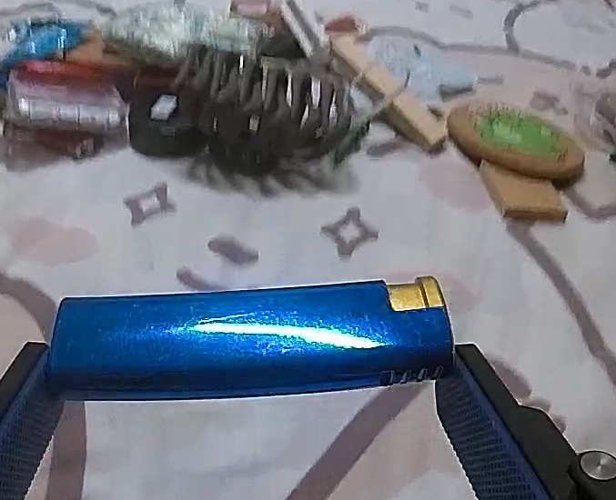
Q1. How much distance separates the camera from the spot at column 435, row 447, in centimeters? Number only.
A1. 18.4

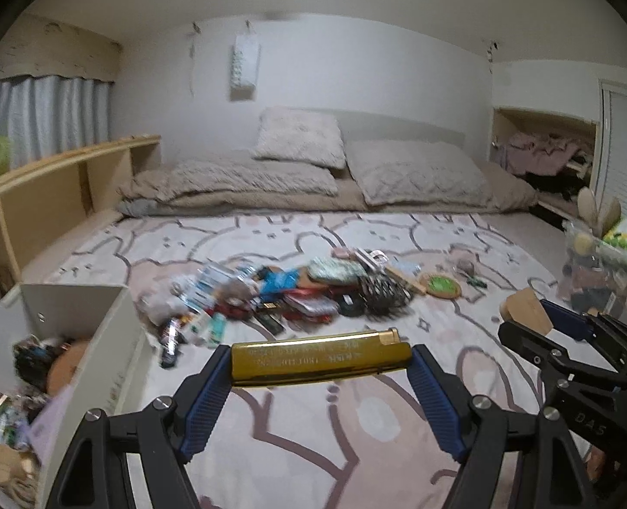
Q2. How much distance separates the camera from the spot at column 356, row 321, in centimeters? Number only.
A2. 41.7

